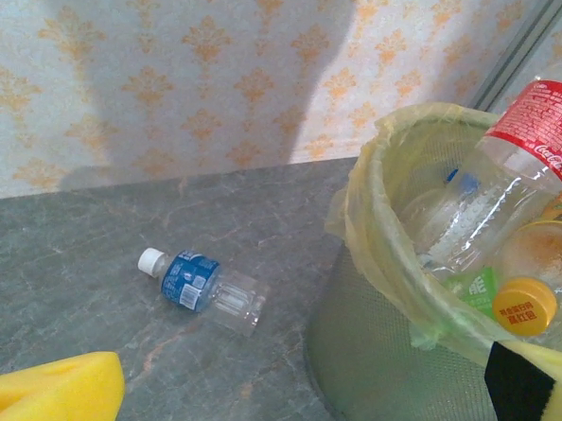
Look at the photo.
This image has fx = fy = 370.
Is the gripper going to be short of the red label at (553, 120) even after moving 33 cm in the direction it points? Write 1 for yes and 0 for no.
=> 0
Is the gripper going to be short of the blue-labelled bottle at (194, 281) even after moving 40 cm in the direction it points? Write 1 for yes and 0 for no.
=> 0
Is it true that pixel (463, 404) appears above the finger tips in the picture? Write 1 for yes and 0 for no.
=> 0.
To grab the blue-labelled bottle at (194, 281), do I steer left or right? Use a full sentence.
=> For alignment with the blue-labelled bottle at (194, 281), the direction of travel is left.
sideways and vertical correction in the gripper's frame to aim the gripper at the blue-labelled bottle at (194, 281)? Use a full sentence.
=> It's 12.3 cm to the left and 17.0 cm down in the gripper's frame.
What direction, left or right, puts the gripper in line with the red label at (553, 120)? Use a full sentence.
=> Horizontally, the red label at (553, 120) is offset from the gripper to the right.
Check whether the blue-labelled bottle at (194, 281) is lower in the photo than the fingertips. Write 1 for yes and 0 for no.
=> 0.
